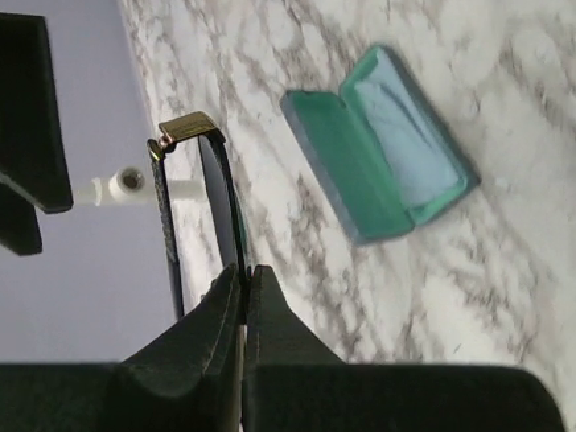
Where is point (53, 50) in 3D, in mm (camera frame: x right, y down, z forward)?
(-400, -282, 865)

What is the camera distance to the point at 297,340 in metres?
0.09

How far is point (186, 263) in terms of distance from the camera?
84.7 cm

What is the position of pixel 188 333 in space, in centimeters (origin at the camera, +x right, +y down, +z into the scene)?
(-1.8, 2.1, 9.3)

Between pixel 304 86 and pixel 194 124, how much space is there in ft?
1.53

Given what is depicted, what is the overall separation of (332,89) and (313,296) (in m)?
0.23

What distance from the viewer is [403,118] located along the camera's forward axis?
0.45 meters

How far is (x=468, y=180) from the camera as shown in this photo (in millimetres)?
411

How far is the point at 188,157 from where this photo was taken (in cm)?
80.0

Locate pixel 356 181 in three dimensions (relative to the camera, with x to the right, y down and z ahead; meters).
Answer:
(0.058, -0.030, 0.449)

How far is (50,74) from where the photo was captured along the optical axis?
220 mm

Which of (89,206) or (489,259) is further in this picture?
(89,206)

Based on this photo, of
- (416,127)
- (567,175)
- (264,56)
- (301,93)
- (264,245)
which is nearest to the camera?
(567,175)

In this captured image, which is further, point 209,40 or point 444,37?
point 209,40

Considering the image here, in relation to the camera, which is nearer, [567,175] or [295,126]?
[567,175]

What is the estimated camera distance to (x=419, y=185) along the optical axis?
0.46 meters

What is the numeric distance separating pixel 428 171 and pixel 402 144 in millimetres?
37

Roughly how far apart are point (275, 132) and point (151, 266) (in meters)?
0.35

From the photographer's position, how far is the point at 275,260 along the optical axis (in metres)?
0.65

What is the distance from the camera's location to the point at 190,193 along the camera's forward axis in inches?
26.12

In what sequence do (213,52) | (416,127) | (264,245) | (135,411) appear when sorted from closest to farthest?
(135,411)
(416,127)
(264,245)
(213,52)

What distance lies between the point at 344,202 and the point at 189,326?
13.26 inches

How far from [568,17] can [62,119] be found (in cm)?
73.4
